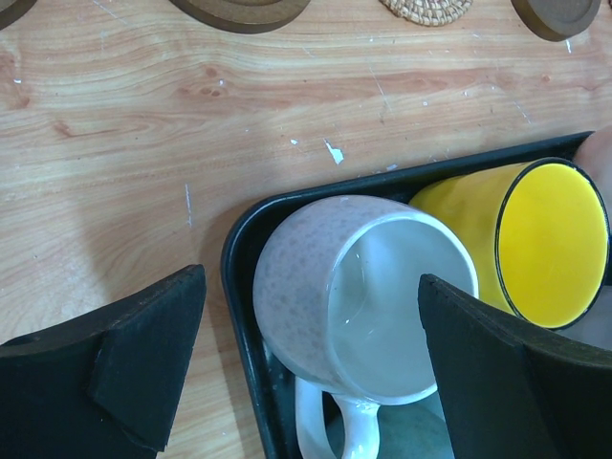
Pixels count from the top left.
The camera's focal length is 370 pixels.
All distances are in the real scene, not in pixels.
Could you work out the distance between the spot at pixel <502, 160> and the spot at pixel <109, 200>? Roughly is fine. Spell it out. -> twenty-five centimetres
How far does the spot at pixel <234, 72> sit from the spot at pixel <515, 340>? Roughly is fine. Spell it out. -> nineteen centimetres
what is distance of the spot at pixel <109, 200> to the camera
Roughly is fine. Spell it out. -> eighteen centimetres
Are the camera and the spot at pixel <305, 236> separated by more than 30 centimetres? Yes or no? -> no
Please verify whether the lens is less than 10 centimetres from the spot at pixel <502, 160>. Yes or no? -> no
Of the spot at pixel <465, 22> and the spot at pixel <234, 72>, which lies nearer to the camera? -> the spot at pixel <234, 72>
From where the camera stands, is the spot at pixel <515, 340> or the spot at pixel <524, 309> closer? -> the spot at pixel <515, 340>
